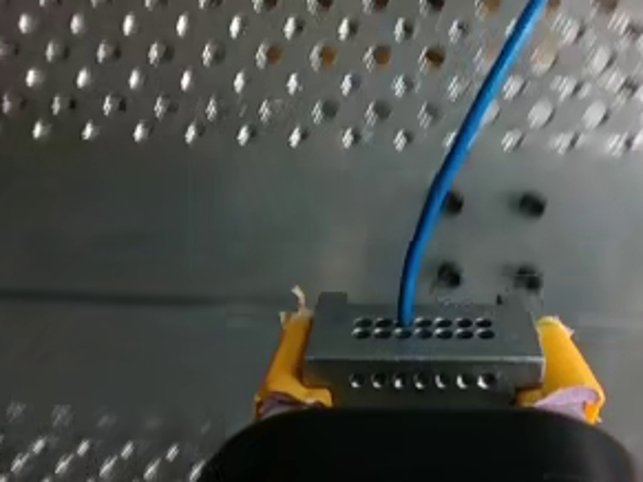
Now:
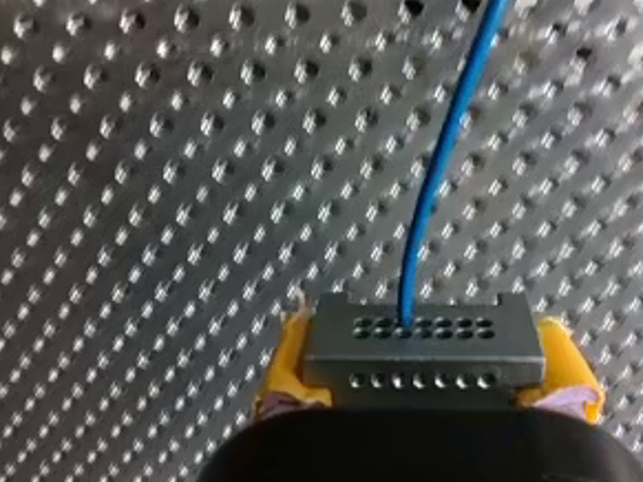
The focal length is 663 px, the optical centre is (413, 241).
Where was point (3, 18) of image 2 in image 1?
out of view
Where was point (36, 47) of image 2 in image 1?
out of view
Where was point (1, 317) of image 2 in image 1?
out of view
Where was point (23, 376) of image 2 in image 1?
out of view
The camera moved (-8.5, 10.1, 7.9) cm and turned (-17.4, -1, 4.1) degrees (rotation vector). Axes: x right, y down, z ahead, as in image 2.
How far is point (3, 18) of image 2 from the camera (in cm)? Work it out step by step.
In image 1: out of view, so can't triangulate
Depth: about 24.0 cm
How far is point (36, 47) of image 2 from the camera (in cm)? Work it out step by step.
In image 1: out of view, so can't triangulate
Depth: about 24.5 cm
